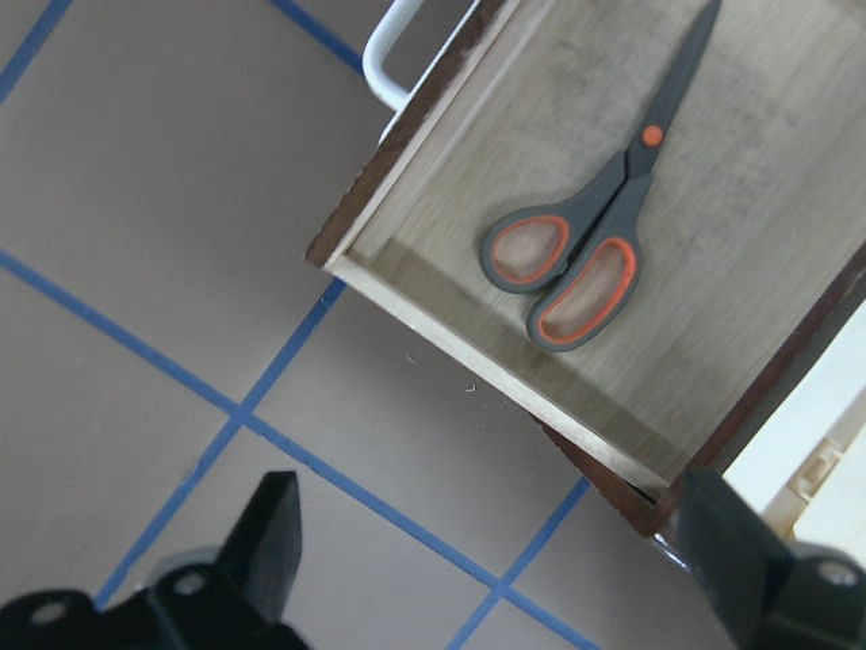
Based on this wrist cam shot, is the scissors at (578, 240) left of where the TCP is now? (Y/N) N
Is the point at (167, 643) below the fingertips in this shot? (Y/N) Y
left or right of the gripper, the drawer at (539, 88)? right
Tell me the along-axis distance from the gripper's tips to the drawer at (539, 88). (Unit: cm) 19.0
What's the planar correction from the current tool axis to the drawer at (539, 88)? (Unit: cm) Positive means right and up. 3.2, 12.1
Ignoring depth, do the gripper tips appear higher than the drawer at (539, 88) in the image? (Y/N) N
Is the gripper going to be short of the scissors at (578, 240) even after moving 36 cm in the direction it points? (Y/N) N
